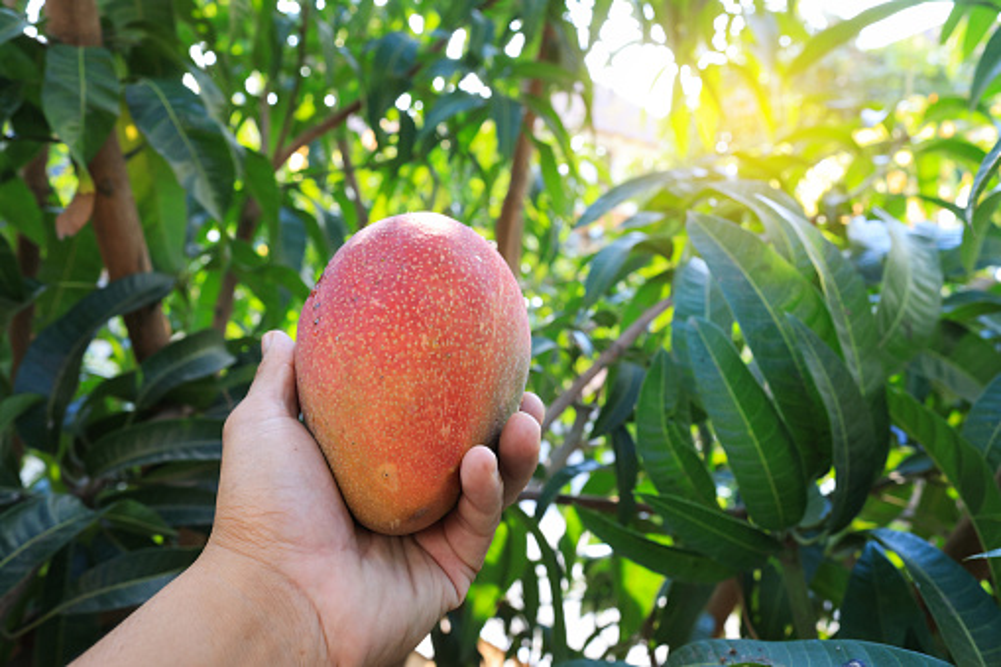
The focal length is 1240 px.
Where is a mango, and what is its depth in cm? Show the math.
Position in the image: (410, 363)
Edge pixels: (382, 532), (433, 213)
Span in pixels = √((433 − 382)² + (532 − 213)²) = 323 px
Real span ≈ 12.0 cm
Distance = focal length × real span ÷ span in pixels = 1240 × 12.0 ÷ 323 = 46.1 cm
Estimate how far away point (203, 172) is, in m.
0.586
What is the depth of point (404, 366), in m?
0.452
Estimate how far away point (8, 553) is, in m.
0.538
